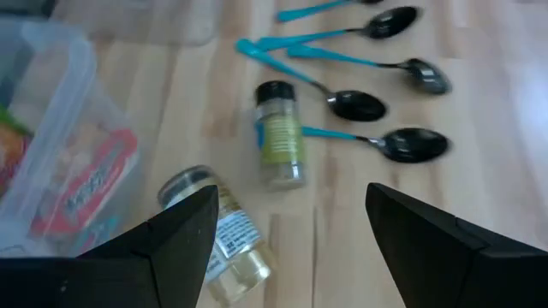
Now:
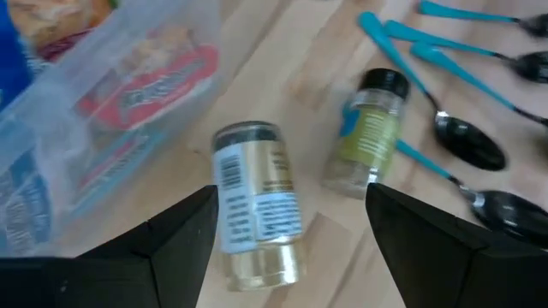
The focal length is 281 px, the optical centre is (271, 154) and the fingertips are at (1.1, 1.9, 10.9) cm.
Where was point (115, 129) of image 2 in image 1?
[70, 234]
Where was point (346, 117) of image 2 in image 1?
[258, 130]
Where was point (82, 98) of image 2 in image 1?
[32, 224]
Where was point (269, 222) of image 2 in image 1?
[228, 241]
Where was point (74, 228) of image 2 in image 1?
out of view
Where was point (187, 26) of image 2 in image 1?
[95, 121]
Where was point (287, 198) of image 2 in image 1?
[235, 216]
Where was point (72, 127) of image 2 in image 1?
[33, 249]
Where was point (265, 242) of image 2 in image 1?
[232, 257]
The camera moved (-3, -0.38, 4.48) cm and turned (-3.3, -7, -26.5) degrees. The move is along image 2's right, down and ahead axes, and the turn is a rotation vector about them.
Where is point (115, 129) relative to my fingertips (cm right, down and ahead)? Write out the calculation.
Same point in image 1: (70, 234)
Lens distortion: small
Corrected for the turn = (70, 234) rotated by (3.3, 7, 26.5) degrees = (108, 130)
Parallax in x = 108 - 115 = -7 px, too small to triangulate
Depth ≈ 17.0 cm
Right of the camera = (x - centre x) · depth / focal length = (115 - 271) · 17.0 / 281 = -9.4 cm
Down from the camera = (y - centre y) · depth / focal length = (129 - 154) · 17.0 / 281 = -1.5 cm
Offset = (right, down, depth) - fingertips = (-9.4, -1.5, 17.0) - (1.1, 1.9, 10.9) = (-10.5, -3.4, 6.1) cm
Would closing now pinch that exact spot? no
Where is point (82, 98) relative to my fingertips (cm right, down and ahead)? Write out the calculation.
Same point in image 1: (32, 224)
Lens distortion: small
Corrected for the turn = (32, 224) rotated by (3.3, 7, 26.5) degrees = (83, 106)
Parallax in y = 106 - 98 = 8 px, too small to triangulate
Depth ≈ 13.2 cm
Right of the camera = (x - centre x) · depth / focal length = (82 - 271) · 13.2 / 281 = -8.9 cm
Down from the camera = (y - centre y) · depth / focal length = (98 - 154) · 13.2 / 281 = -2.6 cm
Offset = (right, down, depth) - fingertips = (-8.9, -2.6, 13.2) - (1.1, 1.9, 10.9) = (-10.0, -4.5, 2.3) cm
Would closing now pinch that exact spot? no
